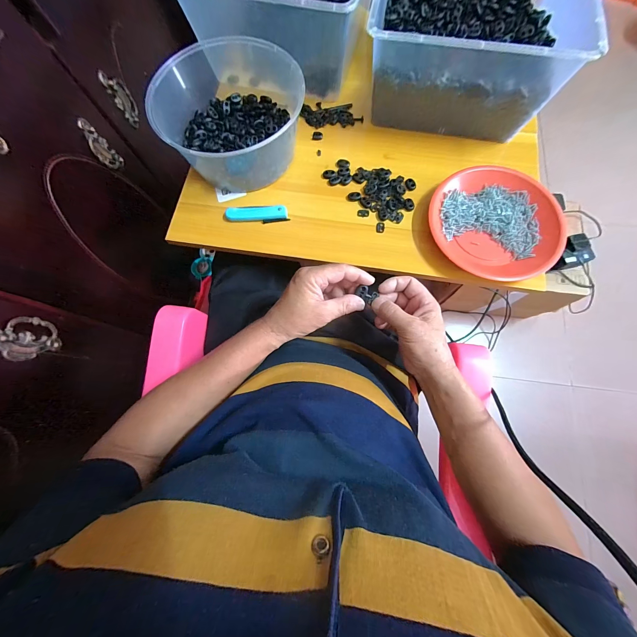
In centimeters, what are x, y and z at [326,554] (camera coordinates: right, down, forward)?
(0.5, 14.4, 16.4)

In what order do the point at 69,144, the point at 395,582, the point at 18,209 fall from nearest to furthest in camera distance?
the point at 395,582 < the point at 18,209 < the point at 69,144

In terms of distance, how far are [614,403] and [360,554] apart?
3.449ft

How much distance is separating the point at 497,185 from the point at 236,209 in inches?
16.70

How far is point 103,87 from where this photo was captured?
0.451 m

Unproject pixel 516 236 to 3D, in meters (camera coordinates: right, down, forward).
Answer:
(0.303, -0.125, 0.412)

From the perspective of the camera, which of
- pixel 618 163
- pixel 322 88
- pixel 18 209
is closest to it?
pixel 18 209

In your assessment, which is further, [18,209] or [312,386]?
[18,209]

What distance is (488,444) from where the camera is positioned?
30.8 centimetres

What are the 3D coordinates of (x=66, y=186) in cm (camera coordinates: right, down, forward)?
(-39.5, -20.7, 42.3)

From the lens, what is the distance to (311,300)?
317 millimetres

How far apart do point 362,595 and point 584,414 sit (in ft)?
3.344

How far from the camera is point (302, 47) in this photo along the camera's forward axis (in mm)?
456

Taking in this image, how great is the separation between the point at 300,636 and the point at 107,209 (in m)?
0.648

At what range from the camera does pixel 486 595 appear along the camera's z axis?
0.557ft

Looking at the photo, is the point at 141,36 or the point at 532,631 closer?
the point at 532,631

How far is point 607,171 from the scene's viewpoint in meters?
1.461

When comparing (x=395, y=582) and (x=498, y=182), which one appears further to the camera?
(x=498, y=182)

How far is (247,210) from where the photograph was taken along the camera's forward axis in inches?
17.49

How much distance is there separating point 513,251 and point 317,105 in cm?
43.3

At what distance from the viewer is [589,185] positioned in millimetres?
1563

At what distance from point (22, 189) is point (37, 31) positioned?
21.8 centimetres

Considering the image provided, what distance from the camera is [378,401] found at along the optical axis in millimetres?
321
